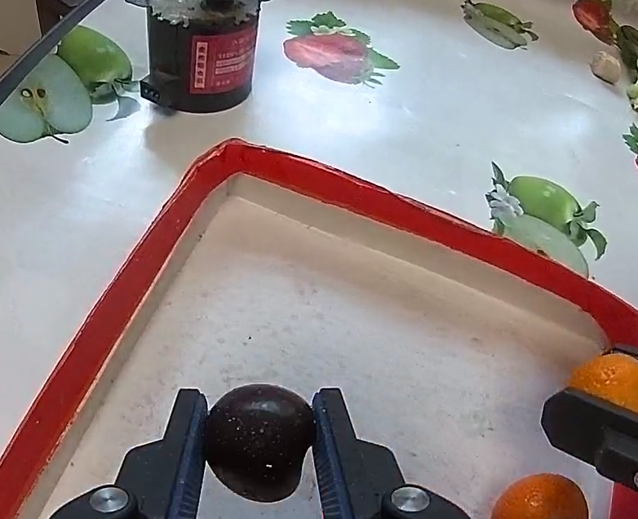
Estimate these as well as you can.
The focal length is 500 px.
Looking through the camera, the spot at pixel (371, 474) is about 3.5 inches away.
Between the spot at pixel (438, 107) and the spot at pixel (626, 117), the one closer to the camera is the spot at pixel (438, 107).
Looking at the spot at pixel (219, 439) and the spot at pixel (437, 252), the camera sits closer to the spot at pixel (219, 439).
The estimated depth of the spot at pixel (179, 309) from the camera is 7.1 inches.
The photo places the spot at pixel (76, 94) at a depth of 9.0 inches.
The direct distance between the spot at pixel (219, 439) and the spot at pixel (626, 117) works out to 16.5 inches.
